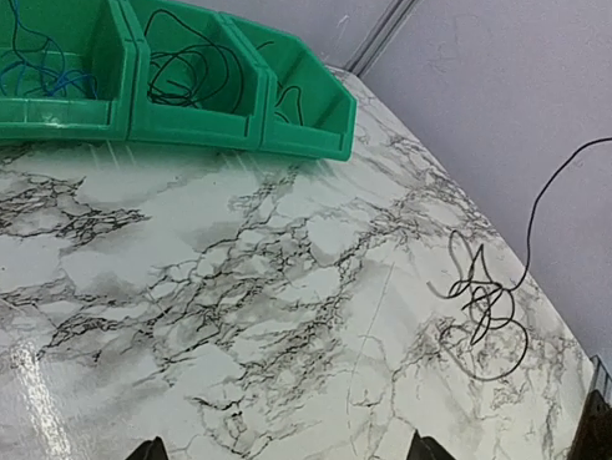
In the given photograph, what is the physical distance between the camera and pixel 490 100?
2.233 feet

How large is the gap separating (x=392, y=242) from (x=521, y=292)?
25.6 centimetres

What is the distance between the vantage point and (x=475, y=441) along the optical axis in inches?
11.94

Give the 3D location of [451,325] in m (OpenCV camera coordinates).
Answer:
(0.146, 0.094, 0.395)

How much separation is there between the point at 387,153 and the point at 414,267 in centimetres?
22.7

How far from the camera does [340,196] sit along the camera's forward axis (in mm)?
442

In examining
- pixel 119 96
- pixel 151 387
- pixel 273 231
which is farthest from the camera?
pixel 273 231

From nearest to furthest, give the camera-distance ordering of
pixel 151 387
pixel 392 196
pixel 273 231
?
pixel 151 387 < pixel 273 231 < pixel 392 196

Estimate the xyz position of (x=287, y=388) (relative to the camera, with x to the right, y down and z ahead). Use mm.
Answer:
(-11, 100, 252)

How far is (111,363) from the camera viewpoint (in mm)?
202

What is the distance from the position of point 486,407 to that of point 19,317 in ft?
1.232

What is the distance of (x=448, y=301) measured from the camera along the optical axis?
0.421 metres

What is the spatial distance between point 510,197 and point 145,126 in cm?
61.5

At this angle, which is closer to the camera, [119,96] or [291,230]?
[119,96]

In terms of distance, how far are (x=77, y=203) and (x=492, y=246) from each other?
55.2 centimetres

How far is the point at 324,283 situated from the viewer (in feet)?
1.105

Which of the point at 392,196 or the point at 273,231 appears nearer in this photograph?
the point at 273,231

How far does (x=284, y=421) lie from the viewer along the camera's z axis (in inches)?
9.23

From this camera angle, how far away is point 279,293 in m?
0.304

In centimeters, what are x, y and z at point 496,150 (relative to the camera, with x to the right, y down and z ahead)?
(33.8, -14.2, 68.6)

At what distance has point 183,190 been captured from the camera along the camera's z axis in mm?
322

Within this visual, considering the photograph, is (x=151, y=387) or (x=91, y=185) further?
(x=91, y=185)
